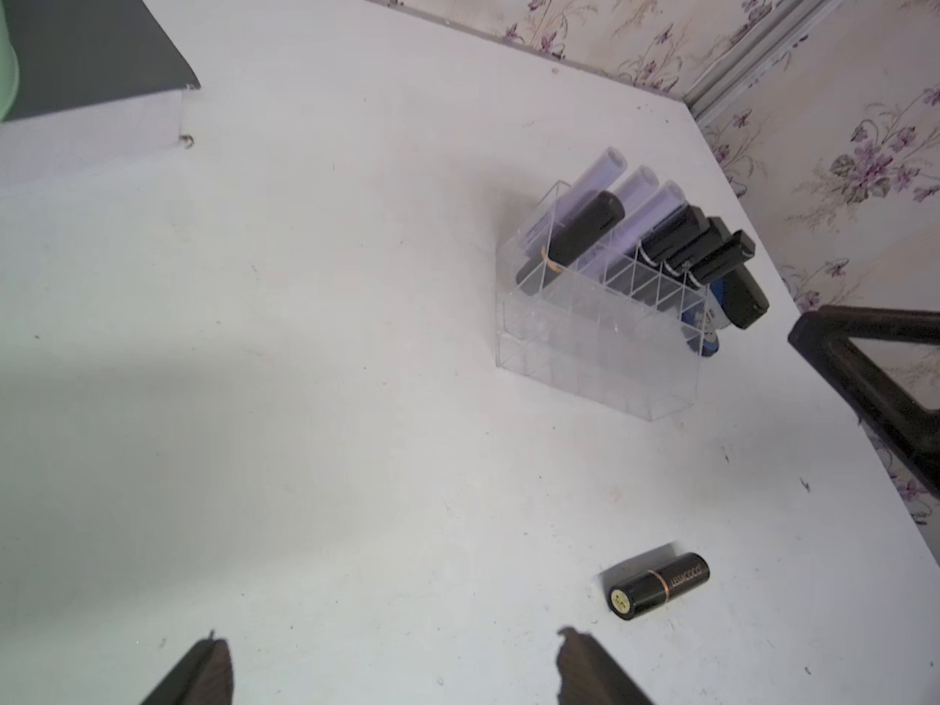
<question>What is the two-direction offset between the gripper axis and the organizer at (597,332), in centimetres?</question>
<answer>15.7 centimeters to the right; 6.1 centimeters down</answer>
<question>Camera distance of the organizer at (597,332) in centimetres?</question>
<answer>39.4 centimeters</answer>
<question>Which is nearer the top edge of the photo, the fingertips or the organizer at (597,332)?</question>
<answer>the organizer at (597,332)</answer>
